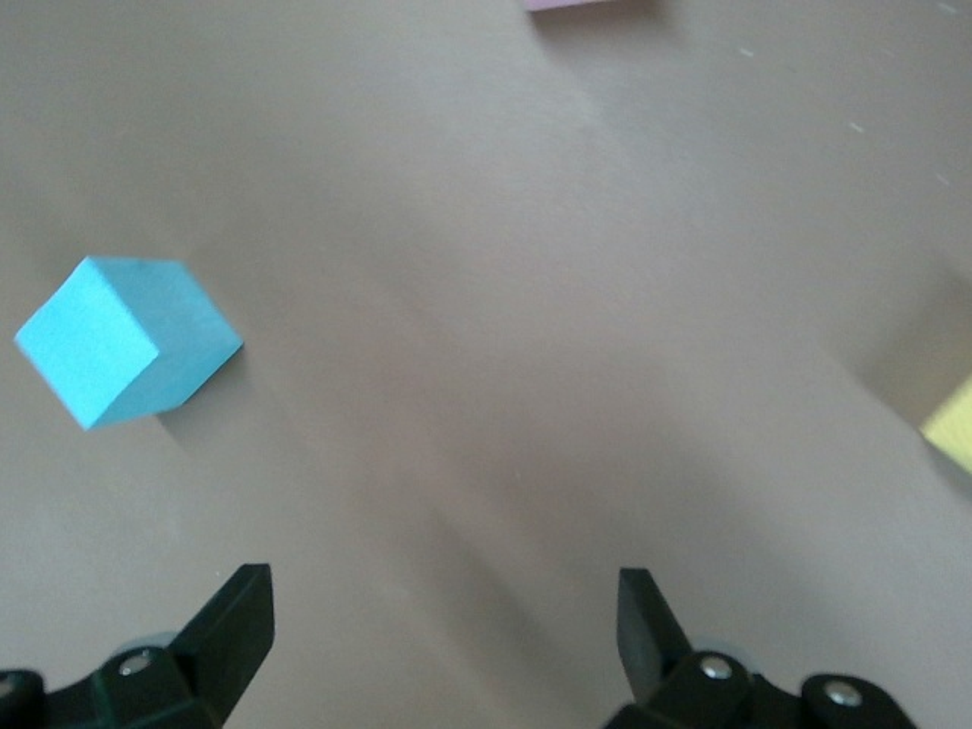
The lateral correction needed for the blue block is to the left.
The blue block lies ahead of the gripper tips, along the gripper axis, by 4.5 in.
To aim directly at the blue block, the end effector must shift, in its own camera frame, up.
